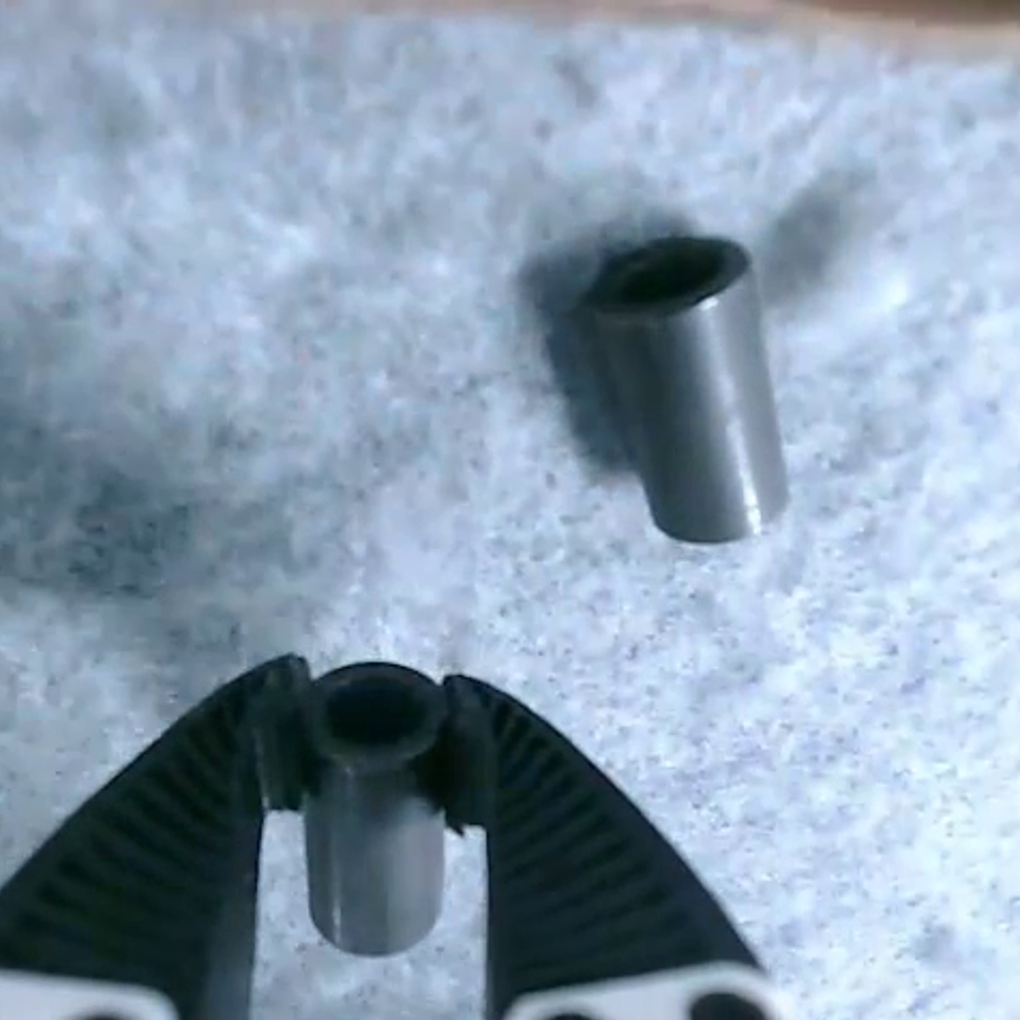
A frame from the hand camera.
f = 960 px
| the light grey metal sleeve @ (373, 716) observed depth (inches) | 5 |
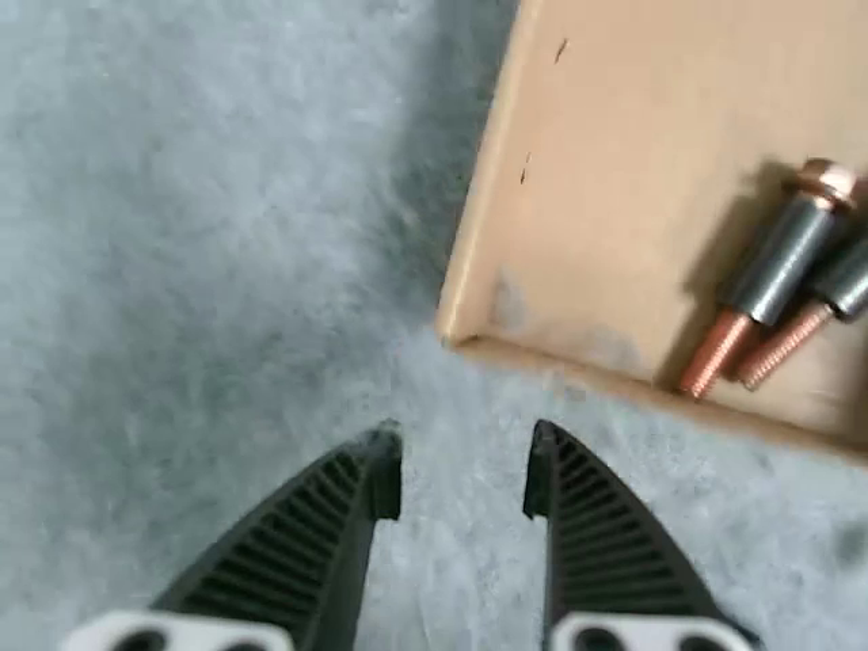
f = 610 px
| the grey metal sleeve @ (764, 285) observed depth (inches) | 7 |
